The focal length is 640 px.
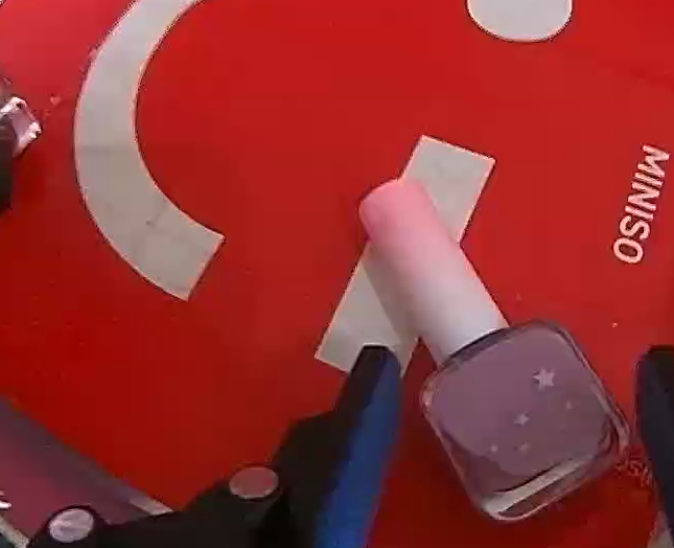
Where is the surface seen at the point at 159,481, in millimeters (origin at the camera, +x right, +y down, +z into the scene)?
(-44, 48, 142)

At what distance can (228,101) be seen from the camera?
0.18m

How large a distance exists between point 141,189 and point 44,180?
0.111ft

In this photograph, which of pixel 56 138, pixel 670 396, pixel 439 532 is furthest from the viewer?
pixel 56 138

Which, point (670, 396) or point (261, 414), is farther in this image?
point (261, 414)

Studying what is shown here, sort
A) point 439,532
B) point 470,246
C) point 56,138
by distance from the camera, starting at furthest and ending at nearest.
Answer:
point 56,138 > point 470,246 > point 439,532

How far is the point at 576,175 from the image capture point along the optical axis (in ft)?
0.52

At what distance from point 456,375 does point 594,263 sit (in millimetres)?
52

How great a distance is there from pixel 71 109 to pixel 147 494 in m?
0.11

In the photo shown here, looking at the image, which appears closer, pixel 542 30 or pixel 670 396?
pixel 670 396

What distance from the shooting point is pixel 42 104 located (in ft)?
0.61

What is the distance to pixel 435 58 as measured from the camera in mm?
176

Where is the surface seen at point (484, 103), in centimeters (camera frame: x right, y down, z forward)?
(4.0, -4.7, 16.9)

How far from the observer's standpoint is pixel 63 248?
6.55 inches

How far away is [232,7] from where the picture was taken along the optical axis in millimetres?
191

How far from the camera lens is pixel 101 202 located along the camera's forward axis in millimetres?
170

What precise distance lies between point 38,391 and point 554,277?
13.5cm

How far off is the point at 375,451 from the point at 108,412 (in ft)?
0.26

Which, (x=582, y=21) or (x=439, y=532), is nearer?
(x=439, y=532)

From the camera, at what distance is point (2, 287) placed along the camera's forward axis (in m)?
0.16

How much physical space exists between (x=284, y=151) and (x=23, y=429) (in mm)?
102

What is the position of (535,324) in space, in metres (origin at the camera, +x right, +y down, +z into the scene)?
(0.039, 0.011, 0.124)

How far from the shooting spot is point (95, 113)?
182 mm
